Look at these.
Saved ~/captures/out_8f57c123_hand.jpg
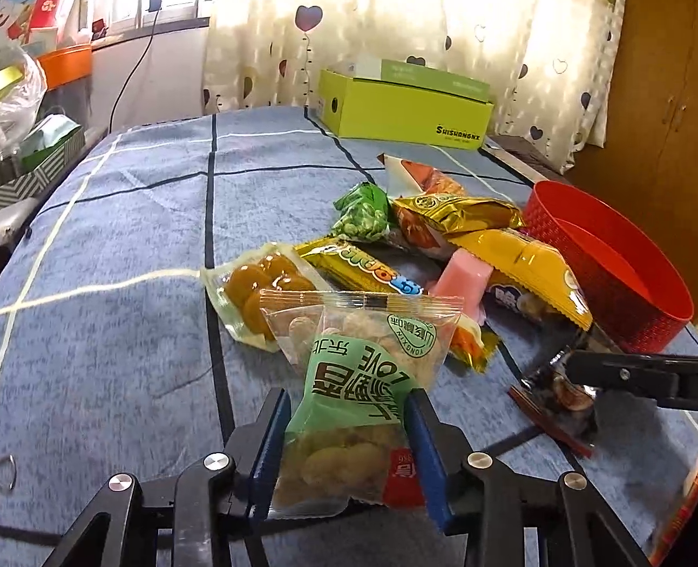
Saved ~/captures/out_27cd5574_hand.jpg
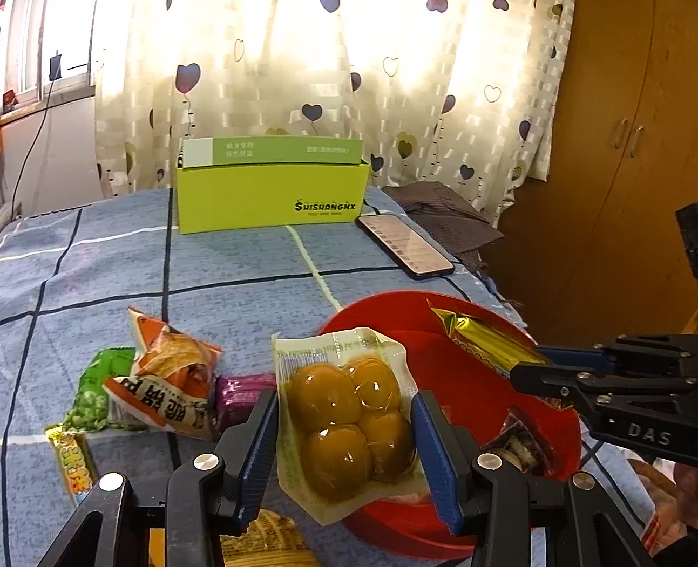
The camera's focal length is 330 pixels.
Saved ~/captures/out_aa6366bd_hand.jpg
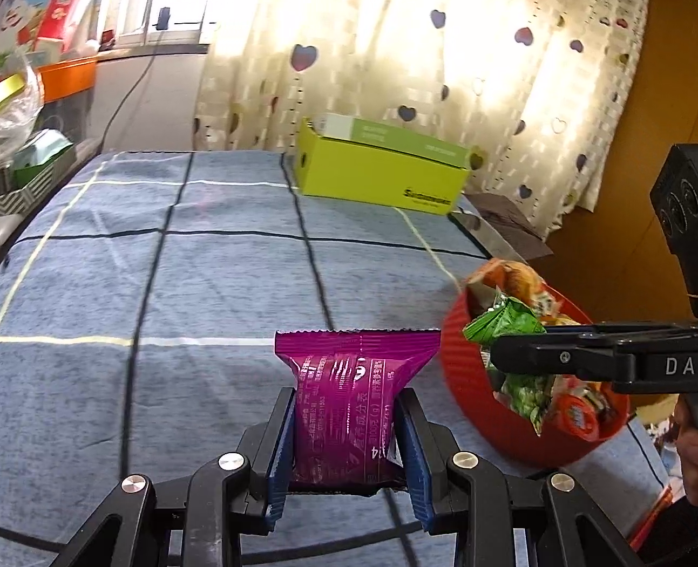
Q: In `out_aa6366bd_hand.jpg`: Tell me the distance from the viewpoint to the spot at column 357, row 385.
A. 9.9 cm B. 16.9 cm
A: A
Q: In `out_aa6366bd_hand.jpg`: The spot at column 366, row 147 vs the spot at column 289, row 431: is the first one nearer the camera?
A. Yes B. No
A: B
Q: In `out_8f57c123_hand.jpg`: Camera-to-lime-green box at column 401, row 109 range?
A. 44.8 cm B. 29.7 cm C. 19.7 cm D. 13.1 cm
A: A
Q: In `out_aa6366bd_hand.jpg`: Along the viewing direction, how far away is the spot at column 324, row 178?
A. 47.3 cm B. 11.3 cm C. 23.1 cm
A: A
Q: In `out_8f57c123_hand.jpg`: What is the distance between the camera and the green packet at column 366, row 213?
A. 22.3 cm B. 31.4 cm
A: A
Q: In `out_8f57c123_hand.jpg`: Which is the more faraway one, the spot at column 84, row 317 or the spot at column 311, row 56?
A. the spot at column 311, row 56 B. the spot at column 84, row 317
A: A
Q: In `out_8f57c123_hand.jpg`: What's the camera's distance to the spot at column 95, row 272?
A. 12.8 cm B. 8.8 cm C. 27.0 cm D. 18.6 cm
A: D
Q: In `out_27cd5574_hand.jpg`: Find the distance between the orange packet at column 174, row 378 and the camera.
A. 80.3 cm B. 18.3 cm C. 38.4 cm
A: B
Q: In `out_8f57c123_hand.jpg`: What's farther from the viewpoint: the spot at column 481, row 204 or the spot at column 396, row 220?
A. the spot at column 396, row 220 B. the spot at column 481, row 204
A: A
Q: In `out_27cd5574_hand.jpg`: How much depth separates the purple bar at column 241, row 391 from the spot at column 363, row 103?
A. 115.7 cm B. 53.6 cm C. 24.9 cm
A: B
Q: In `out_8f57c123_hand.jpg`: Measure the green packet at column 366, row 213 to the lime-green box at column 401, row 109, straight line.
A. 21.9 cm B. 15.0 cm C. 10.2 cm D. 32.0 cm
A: D
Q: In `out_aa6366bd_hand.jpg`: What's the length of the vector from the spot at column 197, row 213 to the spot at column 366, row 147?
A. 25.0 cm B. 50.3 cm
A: A
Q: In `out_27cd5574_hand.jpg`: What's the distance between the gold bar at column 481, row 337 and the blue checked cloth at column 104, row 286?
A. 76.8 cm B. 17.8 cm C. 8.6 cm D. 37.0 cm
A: D
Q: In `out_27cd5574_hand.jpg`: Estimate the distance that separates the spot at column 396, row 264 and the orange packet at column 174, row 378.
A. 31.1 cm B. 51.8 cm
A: A
